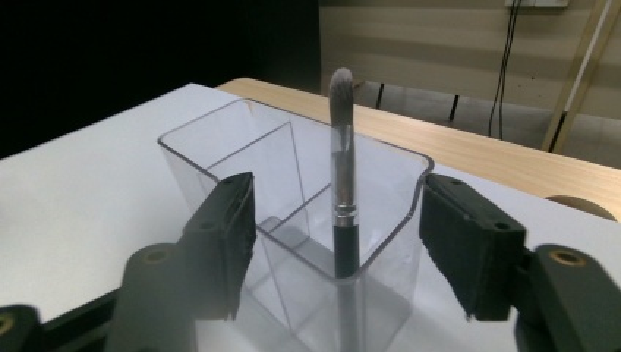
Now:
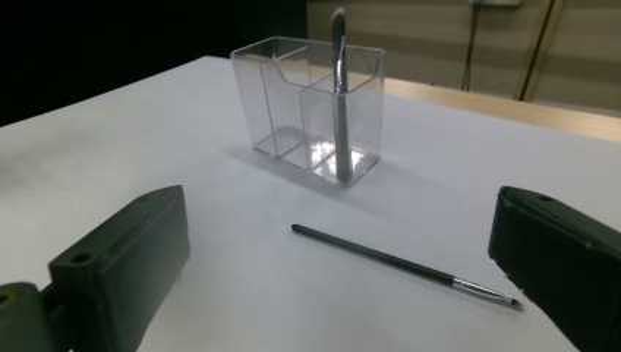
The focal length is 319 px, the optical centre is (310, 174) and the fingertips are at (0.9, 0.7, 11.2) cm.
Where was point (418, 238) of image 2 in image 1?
out of view
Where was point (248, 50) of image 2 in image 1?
[190, 129]
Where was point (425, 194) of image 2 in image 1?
out of view
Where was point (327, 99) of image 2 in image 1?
[323, 286]
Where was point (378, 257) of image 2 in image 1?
out of view
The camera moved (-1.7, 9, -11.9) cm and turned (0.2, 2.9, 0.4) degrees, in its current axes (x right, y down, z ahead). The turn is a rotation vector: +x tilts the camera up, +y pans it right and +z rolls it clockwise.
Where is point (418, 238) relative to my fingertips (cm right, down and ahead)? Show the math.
In image 1: out of view, so can't triangulate
Estimated depth ≈ 22.1 cm
Right of the camera = (x - centre x) × depth / focal length = (418 - 310) × 22.1 / 319 = 7.5 cm
Down from the camera = (y - centre y) × depth / focal length = (238 - 174) × 22.1 / 319 = 4.4 cm
Offset = (right, down, depth) - fingertips = (7.5, 4.4, 22.1) - (0.9, 0.7, 11.2) = (6.6, 3.7, 10.9) cm
Between the fingers? no
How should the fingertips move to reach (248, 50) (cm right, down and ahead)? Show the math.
In image 1: (190, 129)
Lens distortion: small
Corrected for the turn = (190, 129) rotated by (-0.2, -2.9, -0.4) degrees = (171, 130)
Disparity in y = 130 - 50 = 80 px
Pixels from centre = 130 - 174 = -44 px
Depth = (focal length × move down - pixels from centre × move ahead) / disparity = (319 × 9 - (-44) × (-11.9)) / 80 = (2871 - 523.6) / 80 = 2347.4 / 80 = 29.3 cm
Right of the camera = (x - centre x) × depth / focal length = (248 - 310) × 29.3 / 319 = -5.7 cm
Down from the camera = (y - centre y) × depth / focal length = (50 - 174) × 29.3 / 319 = -11.4 cm
Offset = (right, down, depth) - fingertips = (-5.7, -11.4, 29.3) - (0.9, 0.7, 11.2) = (-6.6, -12.1, 18.1) cm
Between the fingers? no
